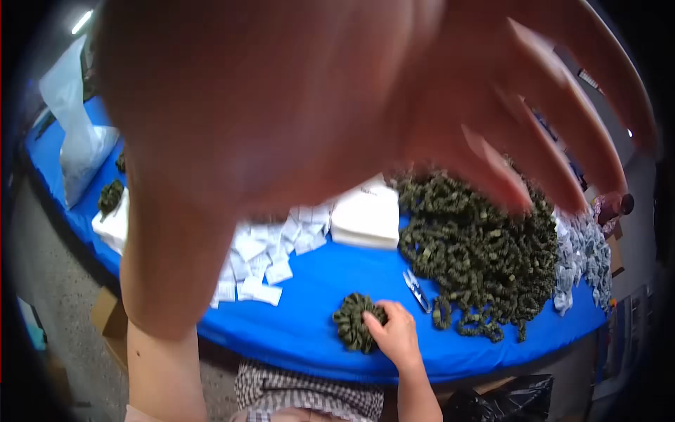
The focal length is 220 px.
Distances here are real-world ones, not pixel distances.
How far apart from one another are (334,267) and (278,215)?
0.145m

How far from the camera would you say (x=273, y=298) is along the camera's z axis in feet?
1.147

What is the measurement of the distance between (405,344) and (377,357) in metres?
0.079

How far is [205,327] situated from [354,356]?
27.8 centimetres

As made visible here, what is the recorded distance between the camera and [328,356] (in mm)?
319

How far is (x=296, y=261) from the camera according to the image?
1.322 feet

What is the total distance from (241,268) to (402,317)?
290mm

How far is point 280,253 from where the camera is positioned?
40.0 centimetres

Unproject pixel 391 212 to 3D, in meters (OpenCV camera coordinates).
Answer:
(0.112, 0.002, 0.463)

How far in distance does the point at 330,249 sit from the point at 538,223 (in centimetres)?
54.0

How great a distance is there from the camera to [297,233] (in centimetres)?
41.9

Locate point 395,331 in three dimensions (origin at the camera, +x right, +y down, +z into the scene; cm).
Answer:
(8.7, 18.8, 29.5)

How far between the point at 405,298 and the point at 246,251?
321 millimetres

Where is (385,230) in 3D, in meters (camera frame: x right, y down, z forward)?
(0.096, 0.039, 0.443)

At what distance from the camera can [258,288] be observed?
35.2 cm

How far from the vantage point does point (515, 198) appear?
0.096m

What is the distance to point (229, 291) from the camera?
33.3 cm

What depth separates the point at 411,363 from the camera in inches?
10.47
